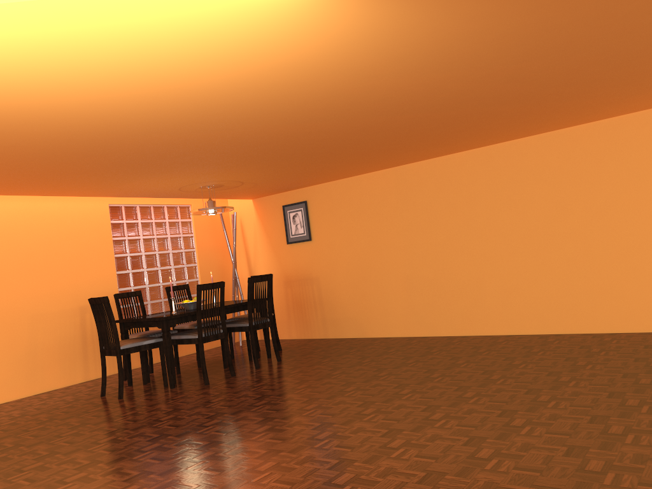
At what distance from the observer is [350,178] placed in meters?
6.01

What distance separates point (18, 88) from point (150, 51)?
637 millimetres

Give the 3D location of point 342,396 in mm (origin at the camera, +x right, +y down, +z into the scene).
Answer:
(107, 962, 3576)

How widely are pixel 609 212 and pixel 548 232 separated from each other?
50 cm

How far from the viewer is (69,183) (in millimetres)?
4441

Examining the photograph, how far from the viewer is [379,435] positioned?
2.71m

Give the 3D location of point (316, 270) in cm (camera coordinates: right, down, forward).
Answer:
(-11, 29, 635)

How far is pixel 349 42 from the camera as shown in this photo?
224 cm

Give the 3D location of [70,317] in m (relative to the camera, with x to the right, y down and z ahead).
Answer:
(-2.42, 0.69, 5.35)

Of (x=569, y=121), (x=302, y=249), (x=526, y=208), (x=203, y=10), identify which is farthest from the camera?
(x=302, y=249)

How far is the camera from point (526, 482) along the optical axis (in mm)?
1995

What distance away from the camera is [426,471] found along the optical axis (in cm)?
221

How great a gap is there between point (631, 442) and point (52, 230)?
4.96 metres

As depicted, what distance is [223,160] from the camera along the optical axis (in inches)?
169

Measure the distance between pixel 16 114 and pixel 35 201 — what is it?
288 cm

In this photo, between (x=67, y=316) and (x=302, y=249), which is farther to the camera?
(x=302, y=249)

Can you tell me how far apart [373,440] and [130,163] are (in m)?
2.57

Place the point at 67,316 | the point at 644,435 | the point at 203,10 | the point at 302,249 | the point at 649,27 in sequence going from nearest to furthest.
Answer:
the point at 203,10, the point at 644,435, the point at 649,27, the point at 67,316, the point at 302,249

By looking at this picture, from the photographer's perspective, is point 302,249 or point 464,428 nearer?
point 464,428

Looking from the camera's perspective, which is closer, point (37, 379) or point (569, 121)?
point (569, 121)

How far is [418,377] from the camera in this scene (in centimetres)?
385

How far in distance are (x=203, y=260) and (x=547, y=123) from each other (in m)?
4.10

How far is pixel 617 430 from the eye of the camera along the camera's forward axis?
2.39 metres
